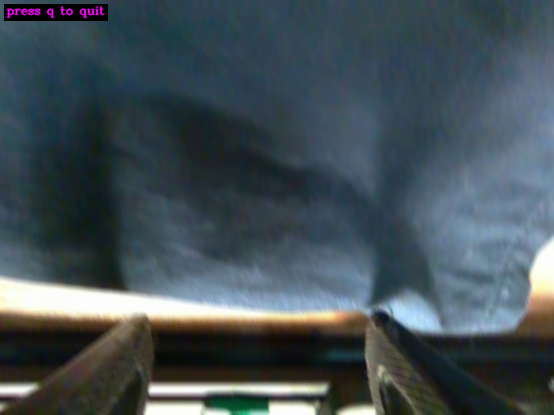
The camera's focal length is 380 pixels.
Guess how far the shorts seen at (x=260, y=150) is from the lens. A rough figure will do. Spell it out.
Three inches
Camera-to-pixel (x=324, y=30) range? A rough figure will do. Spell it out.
Three inches
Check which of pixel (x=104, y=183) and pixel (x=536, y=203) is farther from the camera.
Pixel (x=536, y=203)
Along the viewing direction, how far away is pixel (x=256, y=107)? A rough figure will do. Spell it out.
Three inches
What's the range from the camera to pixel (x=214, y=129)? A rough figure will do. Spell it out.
Three inches
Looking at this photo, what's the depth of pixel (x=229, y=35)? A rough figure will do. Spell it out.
Three inches
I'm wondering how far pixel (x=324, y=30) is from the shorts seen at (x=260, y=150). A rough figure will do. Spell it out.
One inch
